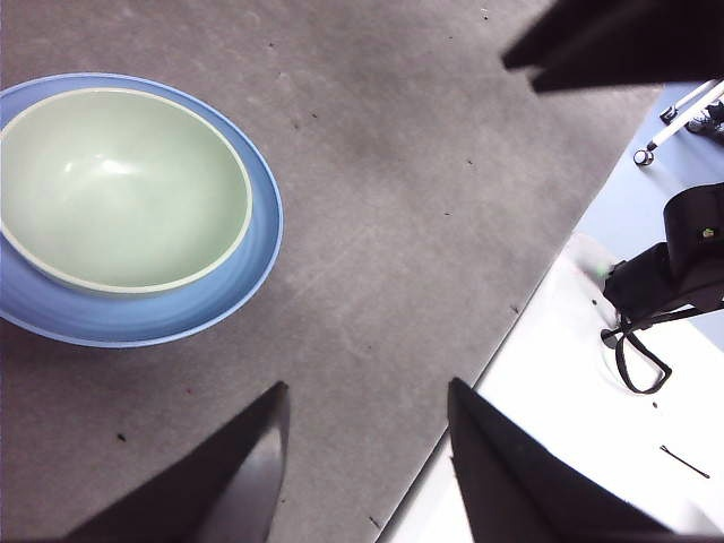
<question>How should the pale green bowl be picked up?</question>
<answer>Grip it gently by the rim.</answer>
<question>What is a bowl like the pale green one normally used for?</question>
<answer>Holding or serving food.</answer>
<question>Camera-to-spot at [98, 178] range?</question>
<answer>I'd estimate 327 mm.</answer>
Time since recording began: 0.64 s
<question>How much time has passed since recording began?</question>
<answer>0.64 s</answer>
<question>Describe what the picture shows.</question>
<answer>A pale green bowl sits in a blue dish on a speckled grey-brown surface, with dark gripper fingers at the edges and a black device with a cable off to the right.</answer>
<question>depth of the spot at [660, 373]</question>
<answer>Around 498 mm.</answer>
